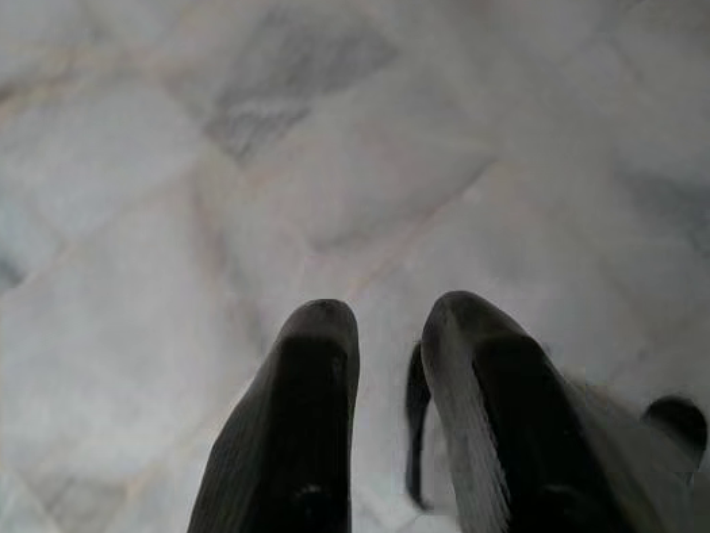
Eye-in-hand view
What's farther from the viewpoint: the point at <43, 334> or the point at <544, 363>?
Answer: the point at <43, 334>
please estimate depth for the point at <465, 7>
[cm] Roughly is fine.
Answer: 72 cm
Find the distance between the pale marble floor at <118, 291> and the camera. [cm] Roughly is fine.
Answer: 67 cm
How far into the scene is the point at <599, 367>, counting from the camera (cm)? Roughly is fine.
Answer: 61 cm
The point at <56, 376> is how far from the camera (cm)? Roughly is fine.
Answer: 67 cm
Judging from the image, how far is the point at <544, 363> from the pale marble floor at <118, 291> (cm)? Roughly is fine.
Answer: 68 cm
